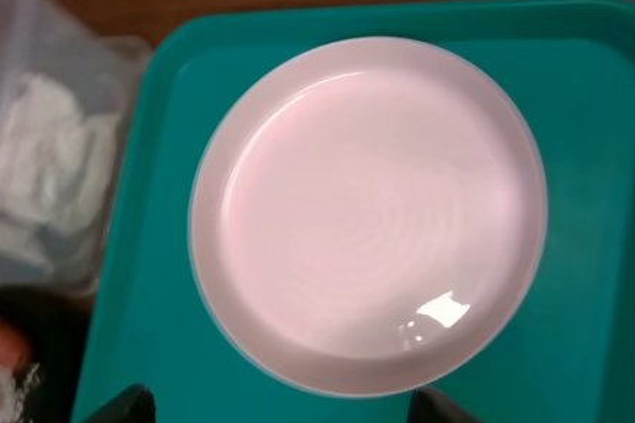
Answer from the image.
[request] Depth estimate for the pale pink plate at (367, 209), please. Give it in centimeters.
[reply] About 26 cm.
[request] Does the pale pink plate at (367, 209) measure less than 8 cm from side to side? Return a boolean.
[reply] false
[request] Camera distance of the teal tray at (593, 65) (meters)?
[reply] I'd say 0.22 m.
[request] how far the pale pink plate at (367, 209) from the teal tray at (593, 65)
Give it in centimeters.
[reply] Close to 13 cm.
